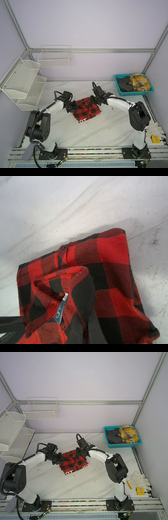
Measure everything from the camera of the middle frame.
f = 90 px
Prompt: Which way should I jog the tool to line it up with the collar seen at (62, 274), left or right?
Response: left

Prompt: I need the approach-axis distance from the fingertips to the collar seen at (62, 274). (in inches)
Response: 2.7

